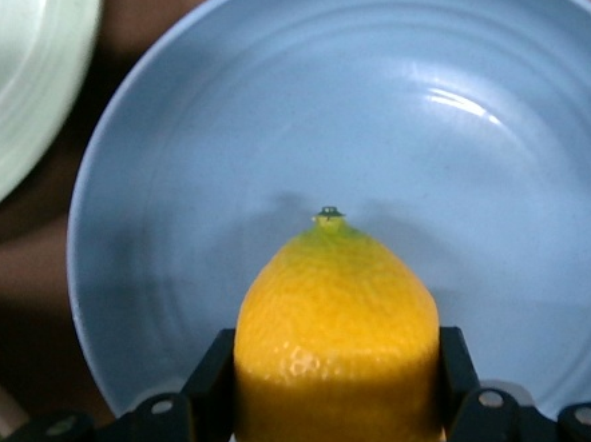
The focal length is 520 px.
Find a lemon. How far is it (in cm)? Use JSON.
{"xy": [332, 343], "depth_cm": 11.9}
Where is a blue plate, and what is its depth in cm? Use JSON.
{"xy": [546, 171], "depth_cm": 16.9}
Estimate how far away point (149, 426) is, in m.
0.105
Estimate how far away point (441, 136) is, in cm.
16.8
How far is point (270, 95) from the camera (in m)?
0.162
